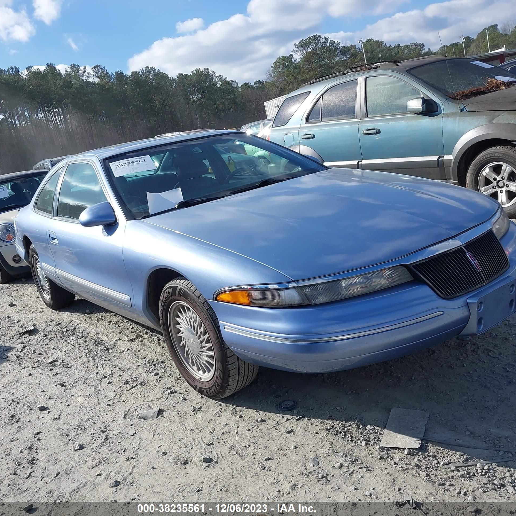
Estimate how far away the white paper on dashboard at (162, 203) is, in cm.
366.6
